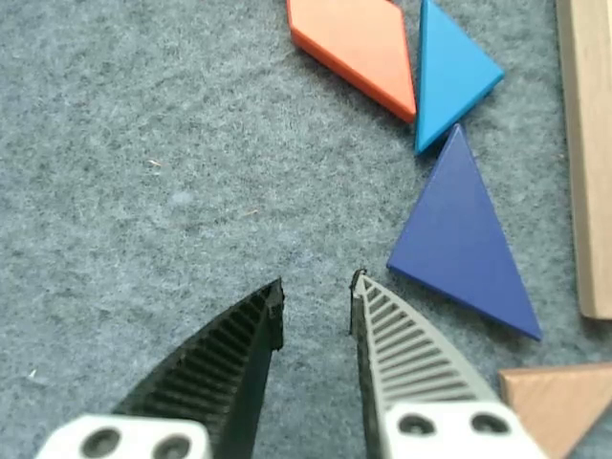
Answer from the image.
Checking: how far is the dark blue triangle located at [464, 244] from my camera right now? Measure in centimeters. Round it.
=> 12 cm
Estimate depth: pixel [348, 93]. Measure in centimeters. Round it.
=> 14 cm
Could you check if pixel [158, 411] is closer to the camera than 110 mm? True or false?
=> true
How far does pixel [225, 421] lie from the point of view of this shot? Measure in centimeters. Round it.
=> 8 cm
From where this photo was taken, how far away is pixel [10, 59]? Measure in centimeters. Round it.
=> 16 cm
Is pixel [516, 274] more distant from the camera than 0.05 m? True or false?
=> true
